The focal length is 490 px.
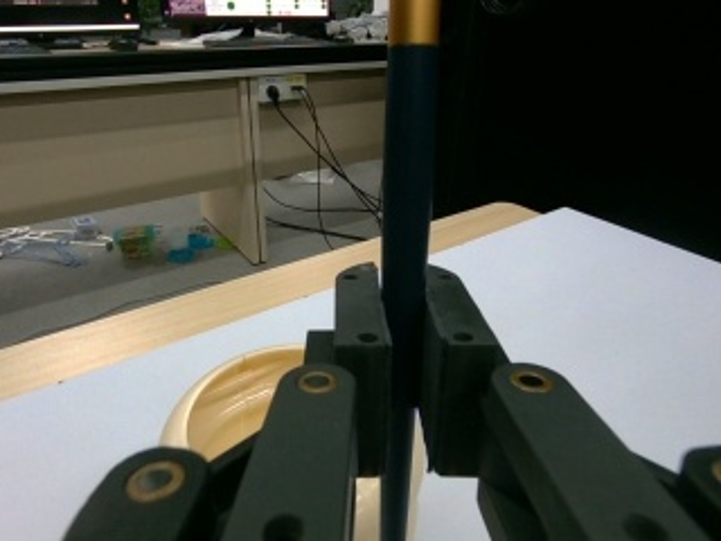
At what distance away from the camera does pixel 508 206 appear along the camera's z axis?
27.37 inches

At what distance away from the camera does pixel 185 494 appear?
0.176 ft

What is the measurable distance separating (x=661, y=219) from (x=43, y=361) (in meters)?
1.079

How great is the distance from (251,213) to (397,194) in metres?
1.701

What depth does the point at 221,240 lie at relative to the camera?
6.571 feet

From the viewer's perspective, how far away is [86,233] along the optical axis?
207.7cm

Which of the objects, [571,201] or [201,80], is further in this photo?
[201,80]

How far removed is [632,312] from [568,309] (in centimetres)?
5.6

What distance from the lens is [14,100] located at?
1.217 m

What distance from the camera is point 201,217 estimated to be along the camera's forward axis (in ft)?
7.127

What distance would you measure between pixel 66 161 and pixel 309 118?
746mm

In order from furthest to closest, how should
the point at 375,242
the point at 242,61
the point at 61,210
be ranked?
1. the point at 61,210
2. the point at 242,61
3. the point at 375,242

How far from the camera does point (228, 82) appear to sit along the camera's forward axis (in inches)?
58.28

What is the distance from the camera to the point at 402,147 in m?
0.085

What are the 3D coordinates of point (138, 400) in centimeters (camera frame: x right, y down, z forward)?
(-14.9, 8.7, 32.4)

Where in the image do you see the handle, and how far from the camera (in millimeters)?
[406,226], 89 millimeters

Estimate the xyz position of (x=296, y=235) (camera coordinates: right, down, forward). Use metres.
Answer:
(-0.270, -0.147, 2.055)

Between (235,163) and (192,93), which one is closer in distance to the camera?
(192,93)
